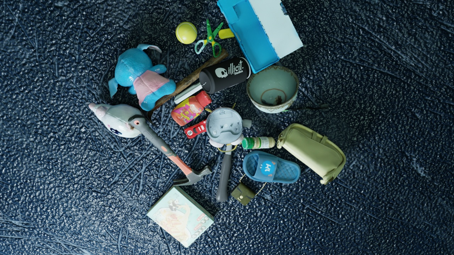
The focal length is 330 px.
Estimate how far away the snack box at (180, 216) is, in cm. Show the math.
Opposite edges: (159, 198), (201, 234)
Real size parallel to the image plane ≈ 19.5 cm
Size in pixels = √((201 - 159)² + (234 - 198)²) = 55 px
Distance = focal length · real size / size in pixels = 330 · 19.5 / 55 = 117.0 cm
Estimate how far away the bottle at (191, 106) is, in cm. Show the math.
Opposite edges: (174, 120), (208, 94)
Real size parallel to the image plane ≈ 13.8 cm
Size in pixels = √((208 - 174)² + (120 - 94)²) = 43 px
Distance = focal length · real size / size in pixels = 330 · 13.8 / 43 = 105.9 cm
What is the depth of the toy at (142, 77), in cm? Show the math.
Opposite edges: (108, 83), (175, 83)
Real size parallel to the image plane ≈ 20.8 cm
Size in pixels = 175 - 108 = 67 px
Distance = focal length · real size / size in pixels = 330 · 20.8 / 67 = 102.4 cm
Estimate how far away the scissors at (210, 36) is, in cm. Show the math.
Opposite edges: (221, 22), (215, 57)
Real size parallel to the image plane ≈ 11.3 cm
Size in pixels = √((221 - 215)² + (57 - 22)²) = 36 px
Distance = focal length · real size / size in pixels = 330 · 11.3 / 36 = 103.6 cm
